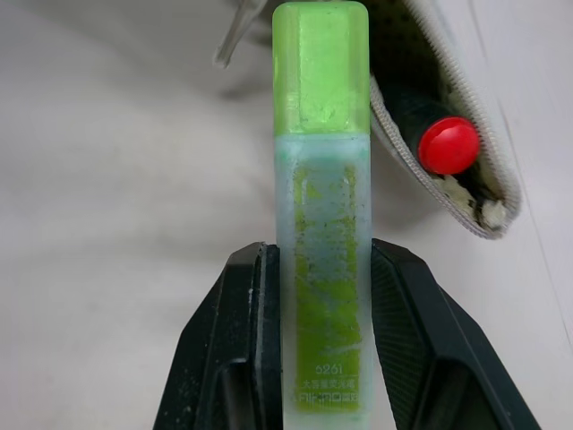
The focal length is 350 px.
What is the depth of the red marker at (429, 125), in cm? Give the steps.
Actual span ≈ 2.0 cm
Opposite edges: (406, 142), (449, 111)
Span in pixels = √((449 - 406)² + (142 - 111)²) = 53 px
Depth = focal length · actual span / span in pixels = 350 · 2.0 / 53 = 13.2 cm
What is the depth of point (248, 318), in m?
0.063
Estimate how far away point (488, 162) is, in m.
0.146
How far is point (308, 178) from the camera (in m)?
0.088
